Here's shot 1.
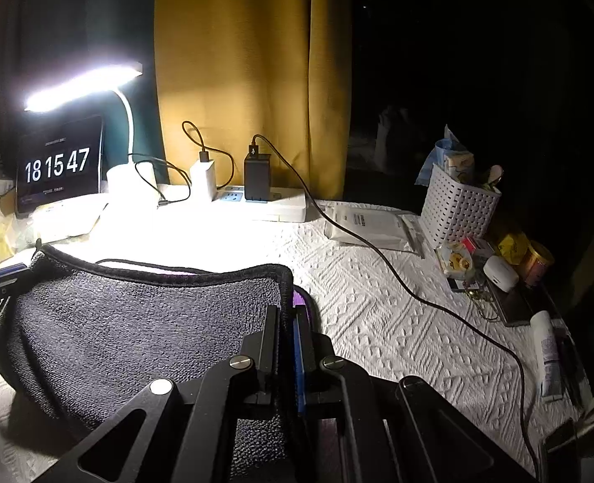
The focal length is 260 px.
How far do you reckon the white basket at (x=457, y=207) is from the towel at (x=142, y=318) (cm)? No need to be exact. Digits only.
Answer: 39
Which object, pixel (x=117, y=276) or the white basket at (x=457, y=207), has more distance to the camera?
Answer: white basket at (x=457, y=207)
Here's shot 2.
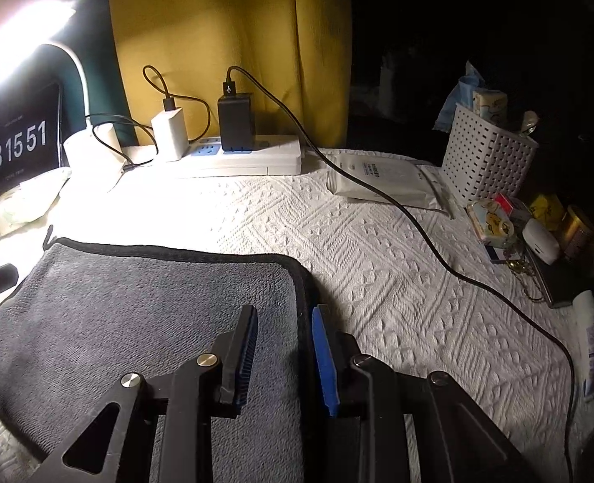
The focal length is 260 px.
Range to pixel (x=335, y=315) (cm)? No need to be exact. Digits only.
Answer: 17
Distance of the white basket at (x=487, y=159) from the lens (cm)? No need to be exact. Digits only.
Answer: 22
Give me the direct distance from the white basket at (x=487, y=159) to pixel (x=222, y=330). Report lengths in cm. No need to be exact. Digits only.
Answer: 32
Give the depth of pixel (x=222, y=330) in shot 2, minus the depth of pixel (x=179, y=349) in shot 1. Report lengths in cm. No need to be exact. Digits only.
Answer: 3
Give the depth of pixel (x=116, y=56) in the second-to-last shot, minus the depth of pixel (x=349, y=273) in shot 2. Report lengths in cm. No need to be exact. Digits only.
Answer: 7
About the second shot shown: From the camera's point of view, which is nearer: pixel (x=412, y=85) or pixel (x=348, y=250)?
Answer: pixel (x=348, y=250)
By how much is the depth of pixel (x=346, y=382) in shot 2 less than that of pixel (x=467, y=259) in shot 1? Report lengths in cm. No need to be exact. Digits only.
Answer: 23
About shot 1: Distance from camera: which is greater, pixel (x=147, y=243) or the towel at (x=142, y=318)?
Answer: pixel (x=147, y=243)
